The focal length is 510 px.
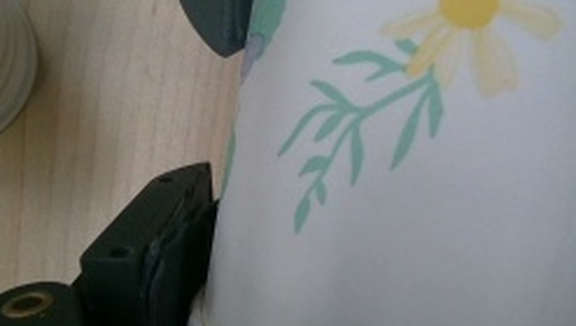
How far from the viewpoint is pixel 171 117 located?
192 millimetres

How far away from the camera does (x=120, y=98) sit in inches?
7.62

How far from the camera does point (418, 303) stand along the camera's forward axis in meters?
0.05

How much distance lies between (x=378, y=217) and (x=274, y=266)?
0.01 metres

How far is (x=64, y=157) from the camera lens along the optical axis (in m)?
0.19

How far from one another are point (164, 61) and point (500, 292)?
16.9 centimetres

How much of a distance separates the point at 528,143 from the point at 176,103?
6.21 inches

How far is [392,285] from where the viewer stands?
0.169ft

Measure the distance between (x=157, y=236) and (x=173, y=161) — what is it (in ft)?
0.41

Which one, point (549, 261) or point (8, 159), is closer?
point (549, 261)

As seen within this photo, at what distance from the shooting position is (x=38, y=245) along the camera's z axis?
0.597ft

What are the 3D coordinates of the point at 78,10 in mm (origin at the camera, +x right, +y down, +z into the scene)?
(-79, -57, 201)

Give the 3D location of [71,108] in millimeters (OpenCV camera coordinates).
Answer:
(-79, -20, 193)

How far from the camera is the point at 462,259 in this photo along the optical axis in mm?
51

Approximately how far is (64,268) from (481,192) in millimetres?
165

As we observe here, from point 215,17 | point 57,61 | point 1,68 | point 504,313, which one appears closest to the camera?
point 504,313

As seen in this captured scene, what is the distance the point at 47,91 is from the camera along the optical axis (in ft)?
0.64

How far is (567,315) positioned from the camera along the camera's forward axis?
0.05 meters

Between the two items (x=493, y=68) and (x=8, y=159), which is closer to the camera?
(x=493, y=68)

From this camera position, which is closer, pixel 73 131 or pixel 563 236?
pixel 563 236

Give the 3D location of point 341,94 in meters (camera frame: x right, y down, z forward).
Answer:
(0.006, -0.007, 0.055)

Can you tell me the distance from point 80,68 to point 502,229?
0.18 metres

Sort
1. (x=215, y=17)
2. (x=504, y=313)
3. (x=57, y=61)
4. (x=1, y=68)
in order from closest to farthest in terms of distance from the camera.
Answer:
(x=504, y=313) → (x=215, y=17) → (x=1, y=68) → (x=57, y=61)
